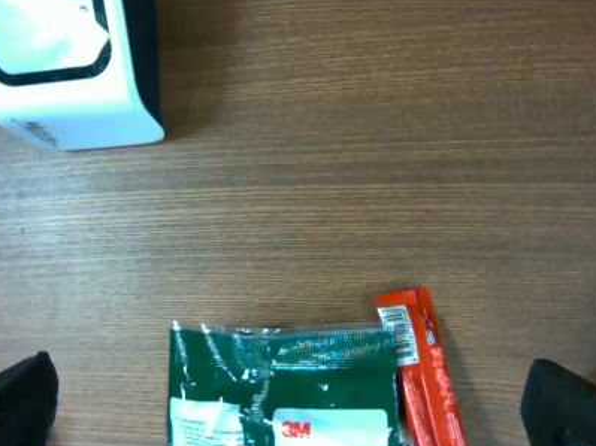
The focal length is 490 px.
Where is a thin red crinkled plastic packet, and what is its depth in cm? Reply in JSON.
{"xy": [405, 308], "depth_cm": 27.1}
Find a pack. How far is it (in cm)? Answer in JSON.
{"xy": [283, 393], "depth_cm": 26.1}
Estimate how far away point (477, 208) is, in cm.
28.1
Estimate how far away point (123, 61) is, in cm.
24.8
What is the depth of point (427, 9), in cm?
29.4
